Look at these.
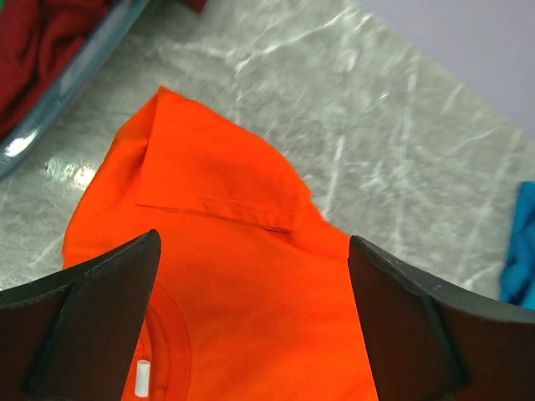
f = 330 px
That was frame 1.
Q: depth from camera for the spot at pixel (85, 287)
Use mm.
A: Approximately 89 mm.
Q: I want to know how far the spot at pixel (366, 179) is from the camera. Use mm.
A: The spot at pixel (366, 179) sits about 395 mm away.
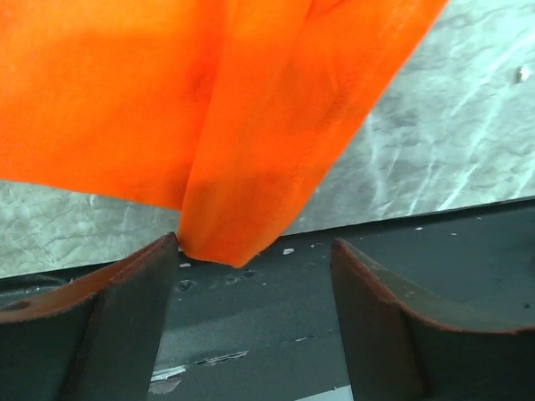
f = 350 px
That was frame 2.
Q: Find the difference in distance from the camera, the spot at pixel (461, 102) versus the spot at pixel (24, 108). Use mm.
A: Around 50 mm, I think.
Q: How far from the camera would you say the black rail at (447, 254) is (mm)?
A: 213 mm from the camera.
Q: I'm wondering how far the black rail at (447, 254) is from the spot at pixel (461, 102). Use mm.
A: Around 91 mm.
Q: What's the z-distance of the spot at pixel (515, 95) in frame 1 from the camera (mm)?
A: It's roughly 461 mm from the lens.
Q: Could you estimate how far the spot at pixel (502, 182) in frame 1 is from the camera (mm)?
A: The spot at pixel (502, 182) in frame 1 sits about 502 mm away.
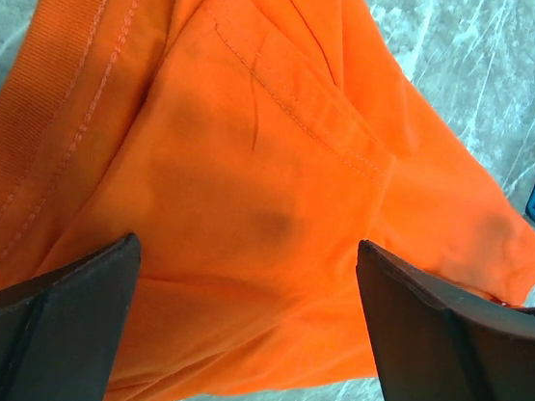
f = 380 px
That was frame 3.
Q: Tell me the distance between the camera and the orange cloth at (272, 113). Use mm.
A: Somewhere near 169 mm.
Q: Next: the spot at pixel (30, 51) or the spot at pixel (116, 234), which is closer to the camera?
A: Pretty sure it's the spot at pixel (30, 51).
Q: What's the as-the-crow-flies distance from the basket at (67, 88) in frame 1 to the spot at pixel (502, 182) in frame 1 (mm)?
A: Looks like 577 mm.
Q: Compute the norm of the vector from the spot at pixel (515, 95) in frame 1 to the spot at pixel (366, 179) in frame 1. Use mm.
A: Somewhere around 273 mm.
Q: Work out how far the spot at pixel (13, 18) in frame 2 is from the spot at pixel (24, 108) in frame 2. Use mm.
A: My estimate is 29 mm.
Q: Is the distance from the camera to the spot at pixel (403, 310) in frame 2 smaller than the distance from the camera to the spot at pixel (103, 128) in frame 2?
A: Yes
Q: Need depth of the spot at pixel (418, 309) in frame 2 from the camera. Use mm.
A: Its depth is about 75 mm.
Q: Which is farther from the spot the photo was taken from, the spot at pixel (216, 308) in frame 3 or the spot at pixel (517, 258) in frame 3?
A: Probably the spot at pixel (517, 258) in frame 3.
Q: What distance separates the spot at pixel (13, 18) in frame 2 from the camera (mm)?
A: Estimated at 114 mm.
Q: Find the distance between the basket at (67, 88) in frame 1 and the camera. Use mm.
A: Approximately 203 mm.
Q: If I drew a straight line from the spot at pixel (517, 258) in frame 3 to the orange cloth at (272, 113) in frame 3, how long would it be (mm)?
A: Roughly 418 mm in a straight line.
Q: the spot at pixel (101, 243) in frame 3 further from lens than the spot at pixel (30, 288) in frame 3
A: Yes
